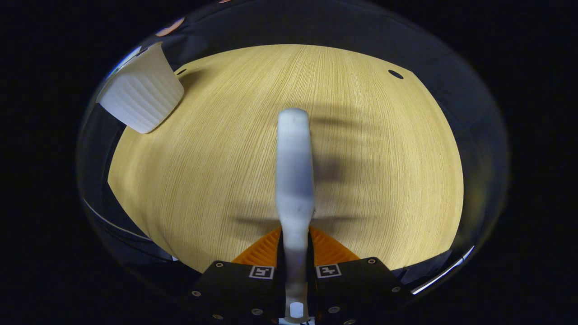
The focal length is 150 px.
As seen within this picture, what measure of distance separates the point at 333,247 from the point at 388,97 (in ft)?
0.987

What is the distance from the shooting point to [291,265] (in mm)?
90

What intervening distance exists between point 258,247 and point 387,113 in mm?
282

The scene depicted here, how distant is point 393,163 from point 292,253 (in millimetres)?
183

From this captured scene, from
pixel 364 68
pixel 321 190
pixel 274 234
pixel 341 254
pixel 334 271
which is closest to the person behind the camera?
pixel 334 271

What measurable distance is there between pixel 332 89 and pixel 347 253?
0.265 m

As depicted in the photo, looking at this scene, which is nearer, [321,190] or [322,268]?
[322,268]

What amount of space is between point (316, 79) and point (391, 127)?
0.168 meters

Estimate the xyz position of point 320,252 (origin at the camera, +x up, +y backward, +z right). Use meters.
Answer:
(-0.074, -0.090, 0.024)

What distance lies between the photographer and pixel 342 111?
7.71 inches

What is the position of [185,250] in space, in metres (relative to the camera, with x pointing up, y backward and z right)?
(-0.134, -0.128, -0.146)

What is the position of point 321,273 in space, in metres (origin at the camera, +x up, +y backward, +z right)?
(-0.073, -0.062, 0.019)

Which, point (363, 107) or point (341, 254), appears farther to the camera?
point (363, 107)

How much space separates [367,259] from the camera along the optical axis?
66 millimetres

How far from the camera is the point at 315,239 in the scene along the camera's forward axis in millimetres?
108

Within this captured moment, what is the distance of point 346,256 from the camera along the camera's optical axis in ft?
0.268

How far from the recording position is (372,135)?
0.181m

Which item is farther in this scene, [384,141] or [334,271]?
[384,141]

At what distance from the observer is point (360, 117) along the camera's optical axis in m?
0.191

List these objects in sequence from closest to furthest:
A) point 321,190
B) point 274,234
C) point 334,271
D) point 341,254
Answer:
point 334,271, point 341,254, point 274,234, point 321,190

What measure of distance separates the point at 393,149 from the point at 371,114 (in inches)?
2.89

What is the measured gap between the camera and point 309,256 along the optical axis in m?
0.092

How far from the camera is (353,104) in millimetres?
201
